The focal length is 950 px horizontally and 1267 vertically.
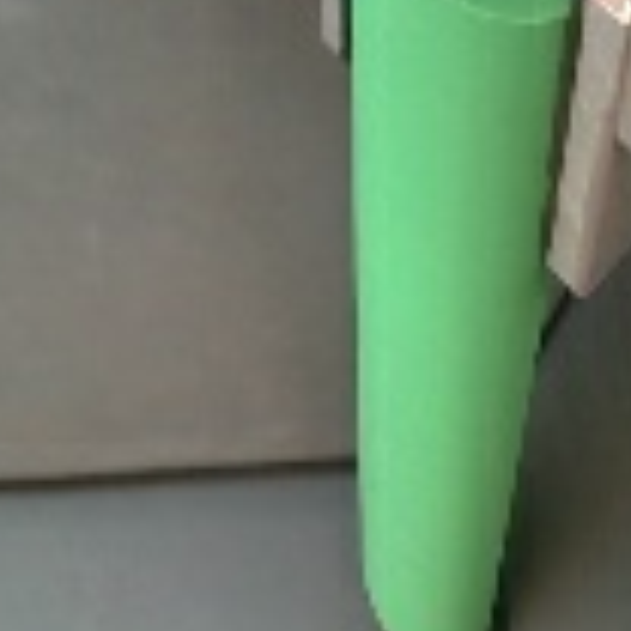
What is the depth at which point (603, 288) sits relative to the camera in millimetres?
240

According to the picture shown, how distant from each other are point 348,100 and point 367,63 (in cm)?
11.2

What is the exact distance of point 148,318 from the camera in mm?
256

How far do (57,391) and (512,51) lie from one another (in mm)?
178

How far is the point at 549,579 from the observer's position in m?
0.22

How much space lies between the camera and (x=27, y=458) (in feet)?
0.87

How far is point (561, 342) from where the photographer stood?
0.25 metres

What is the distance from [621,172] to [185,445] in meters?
0.17

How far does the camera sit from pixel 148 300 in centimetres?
25.5

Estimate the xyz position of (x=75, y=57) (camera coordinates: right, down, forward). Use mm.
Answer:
(-60, -49, 247)

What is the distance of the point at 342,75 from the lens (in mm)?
242

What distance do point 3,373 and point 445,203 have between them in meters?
0.17

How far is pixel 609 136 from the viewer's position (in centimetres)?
11.4

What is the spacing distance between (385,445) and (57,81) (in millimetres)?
119

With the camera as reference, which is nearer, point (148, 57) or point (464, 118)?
point (464, 118)

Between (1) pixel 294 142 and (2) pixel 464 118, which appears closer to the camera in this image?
(2) pixel 464 118

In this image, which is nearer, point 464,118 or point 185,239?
point 464,118

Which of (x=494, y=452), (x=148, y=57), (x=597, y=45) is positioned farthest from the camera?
(x=148, y=57)

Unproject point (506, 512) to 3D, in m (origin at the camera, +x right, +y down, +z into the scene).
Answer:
(0.041, 0.032, 0.200)

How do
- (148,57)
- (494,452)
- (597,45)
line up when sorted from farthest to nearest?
(148,57)
(494,452)
(597,45)

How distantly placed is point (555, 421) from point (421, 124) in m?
0.13

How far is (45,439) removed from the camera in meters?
0.26

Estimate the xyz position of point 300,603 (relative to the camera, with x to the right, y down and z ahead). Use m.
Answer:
(-0.003, 0.056, 0.249)
